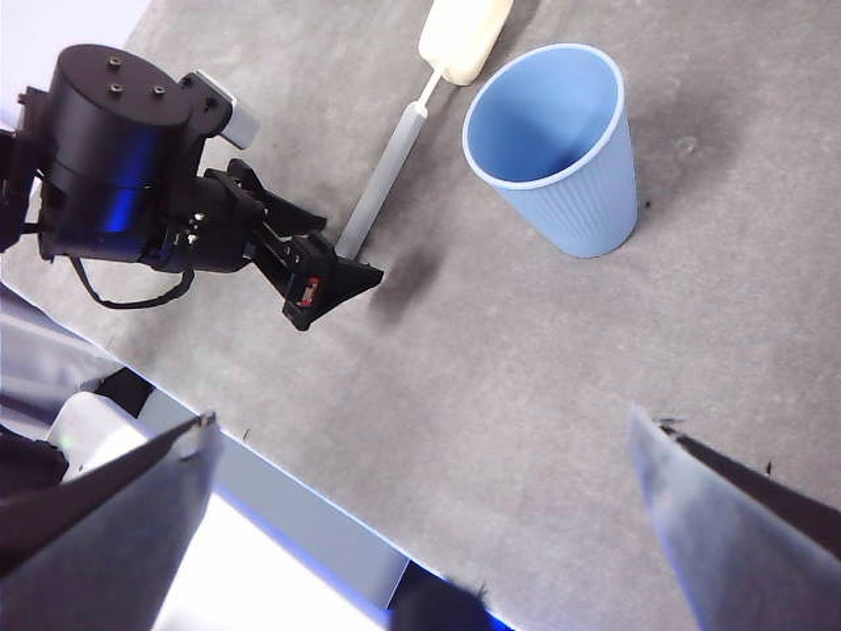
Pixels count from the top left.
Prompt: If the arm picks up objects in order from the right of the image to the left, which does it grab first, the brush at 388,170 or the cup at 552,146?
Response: the cup

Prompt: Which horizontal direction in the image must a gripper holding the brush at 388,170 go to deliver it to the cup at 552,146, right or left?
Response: right

